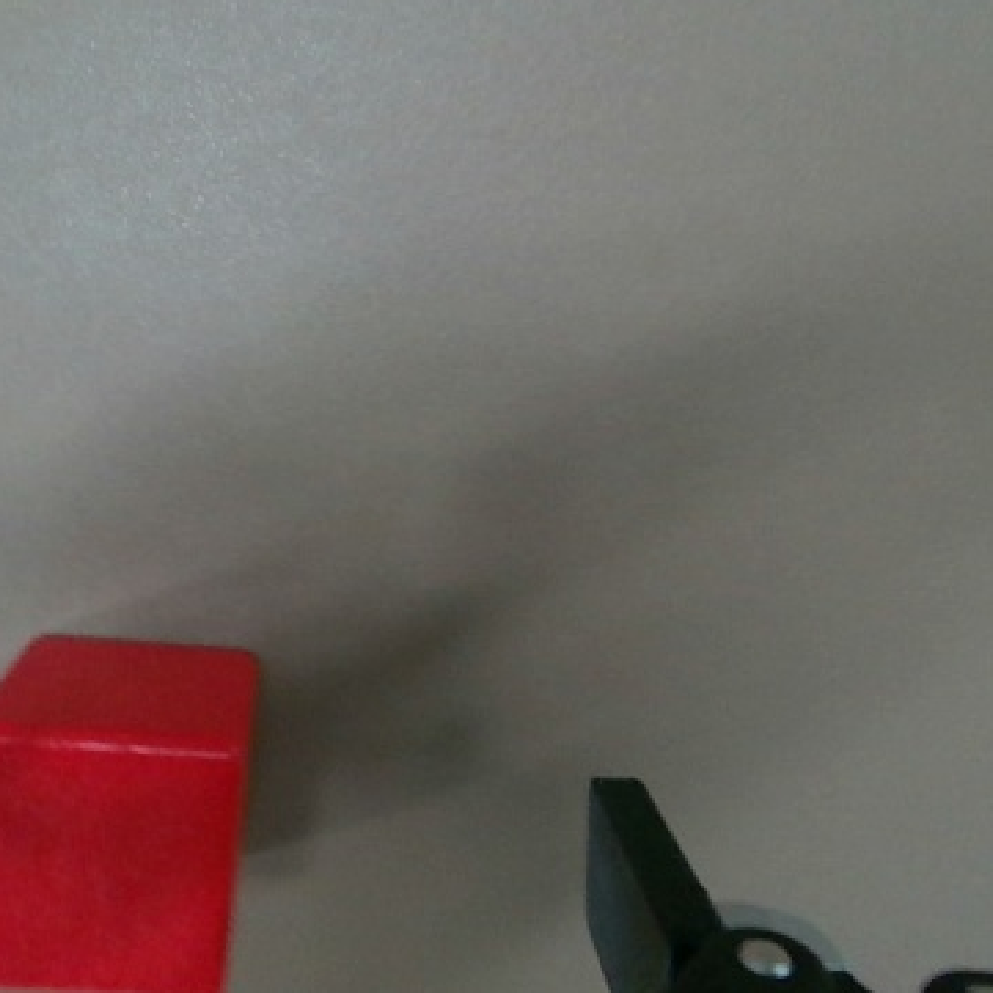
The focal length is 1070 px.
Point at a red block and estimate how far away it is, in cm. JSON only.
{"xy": [105, 757], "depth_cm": 17.0}
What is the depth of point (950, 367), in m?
0.223
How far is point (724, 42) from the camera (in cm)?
21.4
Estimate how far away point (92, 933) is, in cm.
17.3
